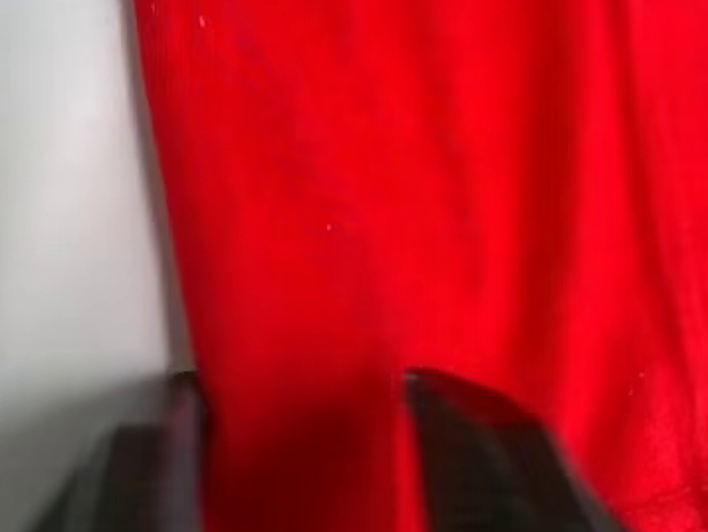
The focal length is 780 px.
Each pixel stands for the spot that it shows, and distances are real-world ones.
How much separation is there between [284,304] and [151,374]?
0.020 m

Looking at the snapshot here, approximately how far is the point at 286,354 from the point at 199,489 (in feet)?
0.064

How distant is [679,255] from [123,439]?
0.294 feet

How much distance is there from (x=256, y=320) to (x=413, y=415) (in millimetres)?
22

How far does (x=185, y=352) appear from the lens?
3.91 inches

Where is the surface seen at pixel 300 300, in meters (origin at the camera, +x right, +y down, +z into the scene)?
(-0.007, 0.004, 0.097)

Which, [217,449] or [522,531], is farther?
[217,449]

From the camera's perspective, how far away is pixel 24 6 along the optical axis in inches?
3.79

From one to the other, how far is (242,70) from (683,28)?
0.242 ft

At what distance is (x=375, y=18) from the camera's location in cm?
10.6

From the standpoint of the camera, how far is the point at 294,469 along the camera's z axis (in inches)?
3.73

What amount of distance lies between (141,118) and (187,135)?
12mm

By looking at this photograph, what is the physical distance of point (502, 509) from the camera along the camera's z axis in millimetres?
71

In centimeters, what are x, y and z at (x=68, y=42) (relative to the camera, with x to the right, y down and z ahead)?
(-3.7, -2.9, 9.8)

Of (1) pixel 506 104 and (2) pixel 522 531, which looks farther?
(1) pixel 506 104

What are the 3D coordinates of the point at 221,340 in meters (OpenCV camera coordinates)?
(-0.016, 0.009, 0.092)

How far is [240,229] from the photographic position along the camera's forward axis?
0.309ft

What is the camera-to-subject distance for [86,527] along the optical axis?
6.6cm

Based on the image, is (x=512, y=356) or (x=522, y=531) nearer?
(x=522, y=531)

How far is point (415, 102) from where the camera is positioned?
4.27 inches

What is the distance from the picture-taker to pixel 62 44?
0.098 metres
